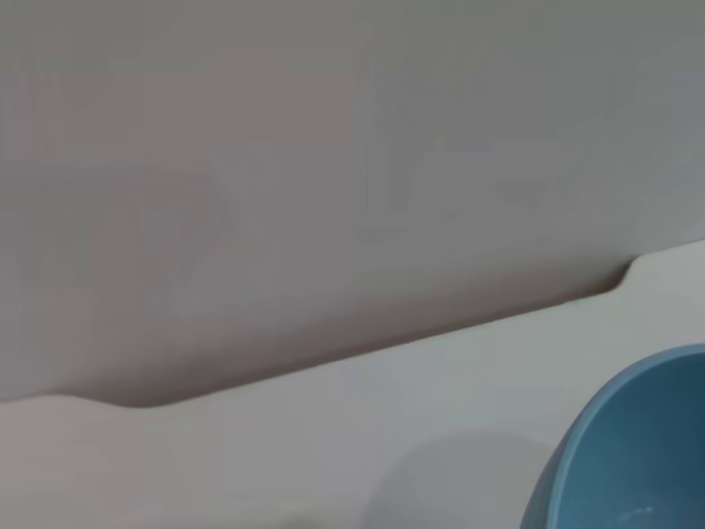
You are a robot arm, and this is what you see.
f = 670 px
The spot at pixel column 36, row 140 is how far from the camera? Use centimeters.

24.4 centimeters

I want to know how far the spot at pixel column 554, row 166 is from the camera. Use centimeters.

37.6 centimeters

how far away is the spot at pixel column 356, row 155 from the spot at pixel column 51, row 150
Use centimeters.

12.9 centimeters

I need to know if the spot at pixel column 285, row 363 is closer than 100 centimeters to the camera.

yes

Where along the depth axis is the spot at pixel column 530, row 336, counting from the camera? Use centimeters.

41.1 centimeters

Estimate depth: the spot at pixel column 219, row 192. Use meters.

0.294 meters

